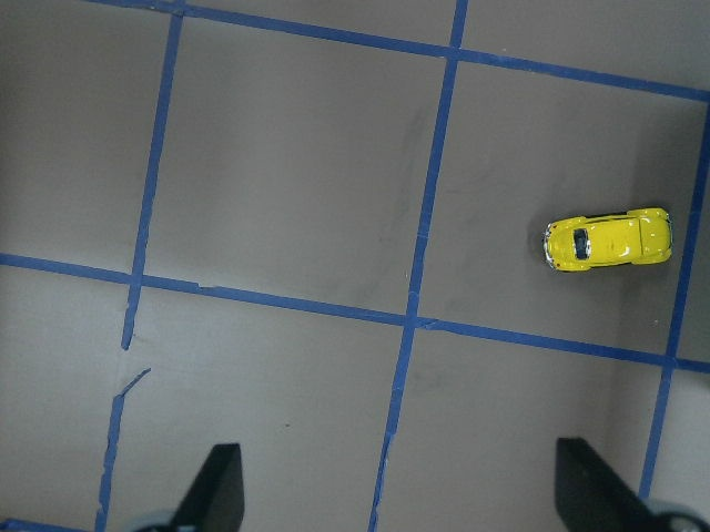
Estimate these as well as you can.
Report the depth value at the surface at [18, 348].
1) 2.038 metres
2) 0.969 metres
3) 0.461 metres
3) 0.461 metres
Looking at this photo, what's the depth of the surface at [100, 231]?
1) 0.663 metres
2) 0.314 metres
3) 0.456 metres
3) 0.456 metres
Estimate the distance between the camera and the surface at [676, 474].
1) 0.470 metres
2) 0.228 metres
3) 0.327 metres
4) 0.159 metres
1) 0.470 metres
How far into the scene is the surface at [667, 344], counting from the camera?
1) 0.228 metres
2) 0.112 metres
3) 0.465 metres
3) 0.465 metres
